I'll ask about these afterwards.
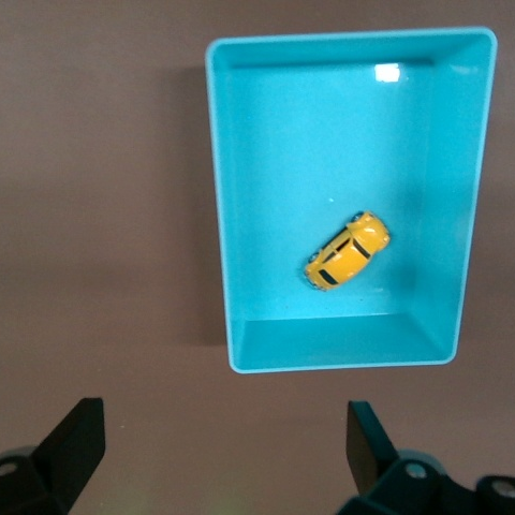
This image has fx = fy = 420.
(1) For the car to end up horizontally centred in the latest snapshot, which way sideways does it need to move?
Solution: left
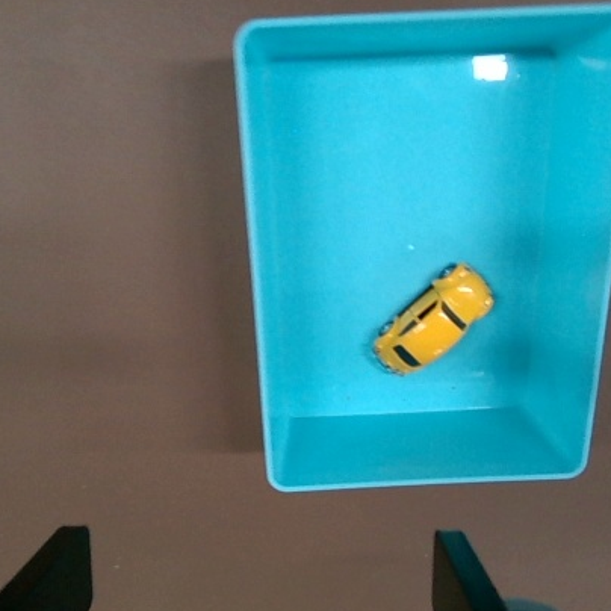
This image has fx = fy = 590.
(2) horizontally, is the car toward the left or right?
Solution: right
